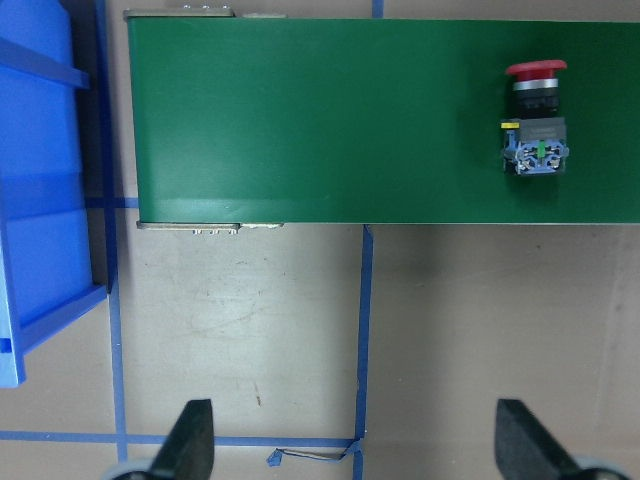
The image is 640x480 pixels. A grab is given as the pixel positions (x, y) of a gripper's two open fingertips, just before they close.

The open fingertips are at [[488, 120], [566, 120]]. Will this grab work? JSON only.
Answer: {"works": true}

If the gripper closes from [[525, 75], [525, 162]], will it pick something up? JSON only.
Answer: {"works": false, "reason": "too_narrow"}

